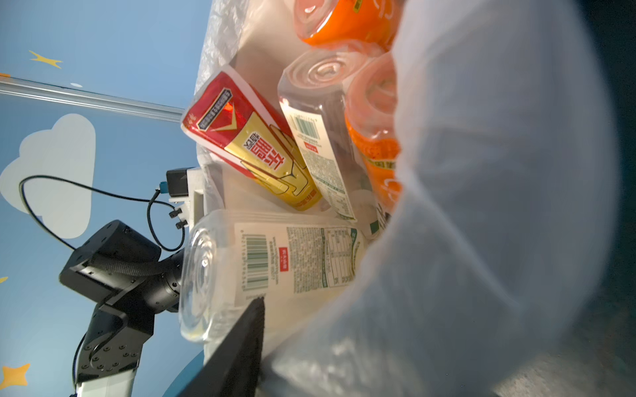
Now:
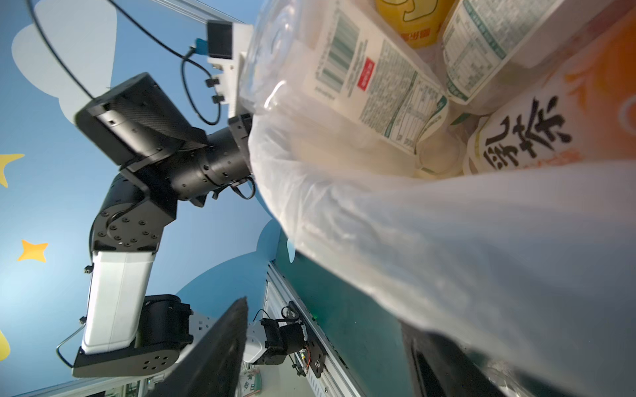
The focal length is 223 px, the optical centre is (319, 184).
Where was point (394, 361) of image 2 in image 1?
out of view
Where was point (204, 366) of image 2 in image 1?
on the gripper
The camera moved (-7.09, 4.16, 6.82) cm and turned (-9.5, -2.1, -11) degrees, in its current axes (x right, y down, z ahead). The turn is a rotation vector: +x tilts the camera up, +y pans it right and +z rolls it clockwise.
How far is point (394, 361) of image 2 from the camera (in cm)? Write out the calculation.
In image 1: out of view, so can't triangulate
Depth ≈ 38.2 cm
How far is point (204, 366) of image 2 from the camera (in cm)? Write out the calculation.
In image 1: it moves with the camera, so can't triangulate
Depth ≈ 6.2 cm
